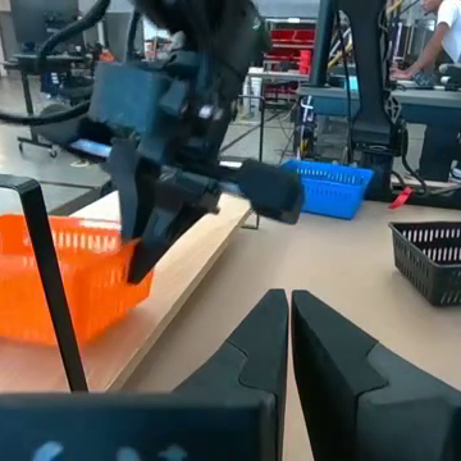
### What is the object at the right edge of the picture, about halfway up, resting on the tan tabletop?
It is a black plastic basket with slotted sides.

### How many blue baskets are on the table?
Just one

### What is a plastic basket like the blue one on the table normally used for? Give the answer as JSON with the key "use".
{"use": "holding and carrying items"}

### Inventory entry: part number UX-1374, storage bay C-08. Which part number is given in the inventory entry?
The part number is UX-1374.

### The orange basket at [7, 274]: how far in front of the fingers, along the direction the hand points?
11.0 centimetres.

